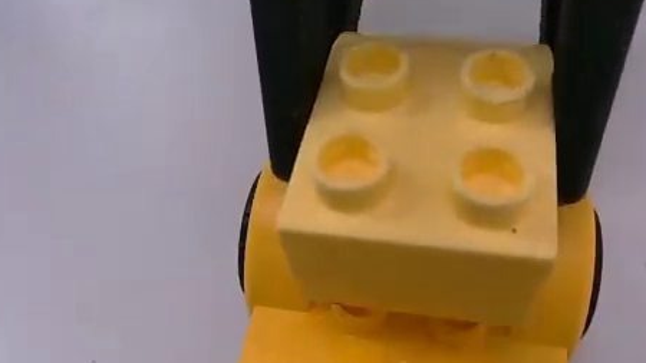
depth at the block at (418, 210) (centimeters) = 7
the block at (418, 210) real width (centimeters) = 3
